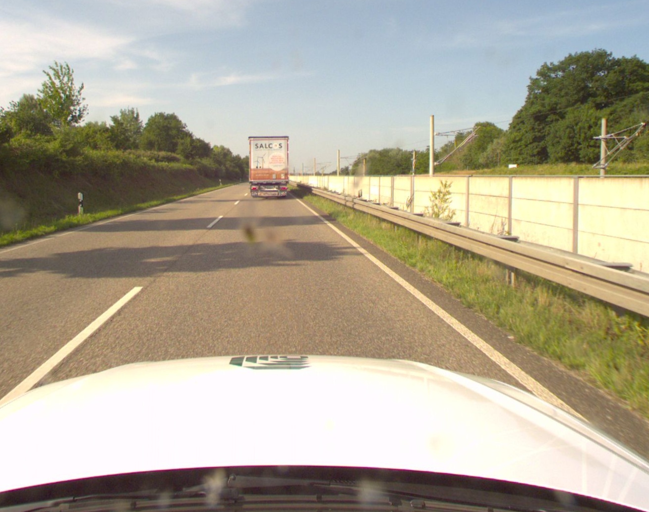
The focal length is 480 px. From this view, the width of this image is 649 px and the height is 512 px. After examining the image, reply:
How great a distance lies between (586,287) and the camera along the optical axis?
4.91 meters

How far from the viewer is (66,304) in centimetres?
557

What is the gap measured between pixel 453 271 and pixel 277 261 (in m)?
2.97

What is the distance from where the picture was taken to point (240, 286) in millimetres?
6587

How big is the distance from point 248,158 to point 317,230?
1709 cm

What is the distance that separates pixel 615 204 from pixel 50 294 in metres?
18.0

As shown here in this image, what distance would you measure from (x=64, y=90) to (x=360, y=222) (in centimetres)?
1874

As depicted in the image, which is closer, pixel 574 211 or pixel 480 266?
pixel 480 266

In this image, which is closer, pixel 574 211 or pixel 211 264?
pixel 211 264

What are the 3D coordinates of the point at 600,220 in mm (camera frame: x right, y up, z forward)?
(9666, 1412, 18699)

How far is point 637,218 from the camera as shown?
1693 cm

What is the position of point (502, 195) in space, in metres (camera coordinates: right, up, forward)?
(8.81, 3.14, 25.61)

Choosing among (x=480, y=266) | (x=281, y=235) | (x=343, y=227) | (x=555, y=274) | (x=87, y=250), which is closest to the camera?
(x=555, y=274)

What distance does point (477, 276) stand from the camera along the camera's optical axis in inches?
286

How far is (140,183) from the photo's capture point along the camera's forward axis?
35366 millimetres

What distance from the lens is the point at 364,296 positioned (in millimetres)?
6321

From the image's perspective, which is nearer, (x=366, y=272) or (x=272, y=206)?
(x=366, y=272)

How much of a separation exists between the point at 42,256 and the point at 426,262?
23.1ft

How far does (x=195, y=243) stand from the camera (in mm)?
10771

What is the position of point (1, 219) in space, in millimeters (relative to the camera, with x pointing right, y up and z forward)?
(-10681, 1091, 14615)

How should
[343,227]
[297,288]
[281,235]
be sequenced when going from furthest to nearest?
[343,227]
[281,235]
[297,288]

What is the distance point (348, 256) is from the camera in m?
9.33

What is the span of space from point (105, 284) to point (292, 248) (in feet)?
14.2
